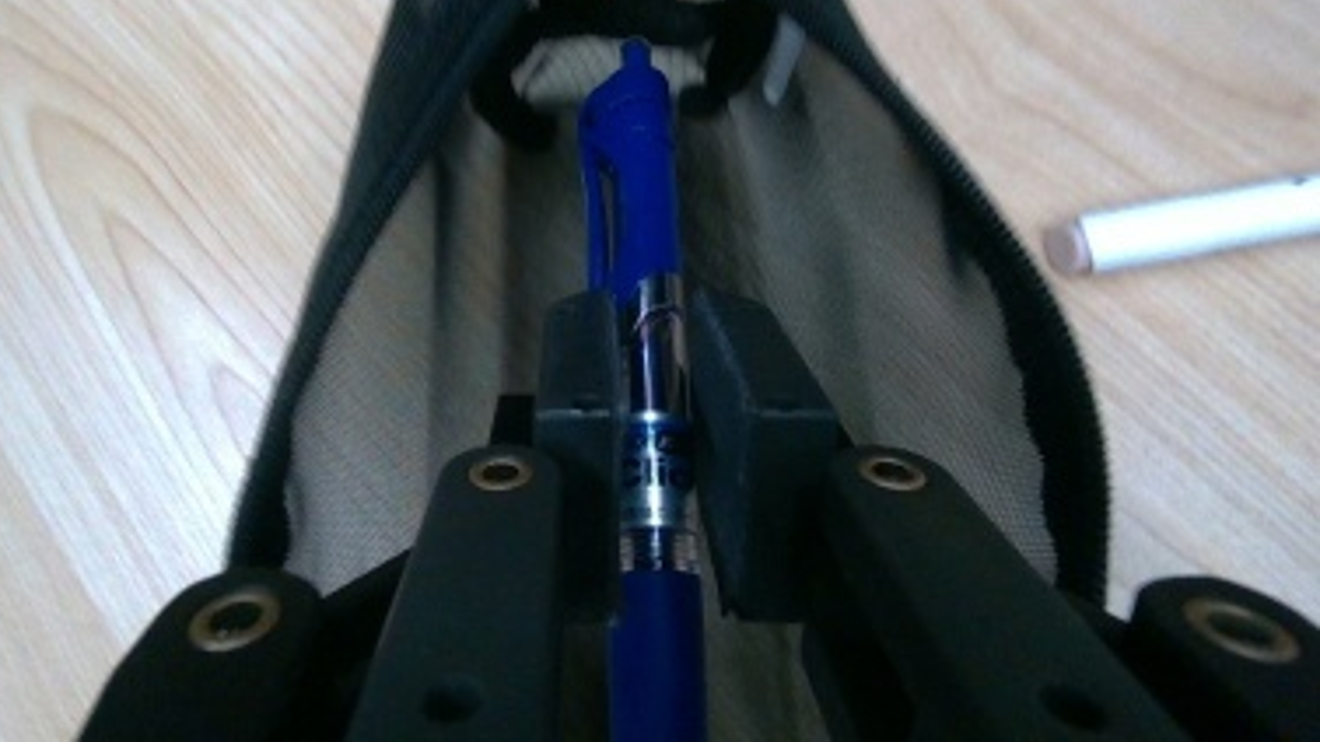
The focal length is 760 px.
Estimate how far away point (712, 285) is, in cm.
16.6
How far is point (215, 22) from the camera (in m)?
0.196
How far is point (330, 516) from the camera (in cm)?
15.0
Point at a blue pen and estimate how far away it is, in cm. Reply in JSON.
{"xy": [656, 677], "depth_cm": 9.0}
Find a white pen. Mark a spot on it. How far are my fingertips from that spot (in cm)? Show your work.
Where the fingertips would meet: pixel (636, 365), depth: about 11.2 cm
White pen: pixel (1153, 232), depth: about 15.3 cm
Forward = object depth - fingertip depth = 15.3 - 11.2 = 4.1 cm
Right of the fingertips: about 10.8 cm
Down from the fingertips: about -2.4 cm
Distance = sqrt(forward^2 + right^2 + down^2) = sqrt(4.1^2 + 10.8^2 + (-2.4)^2) = 11.8 cm
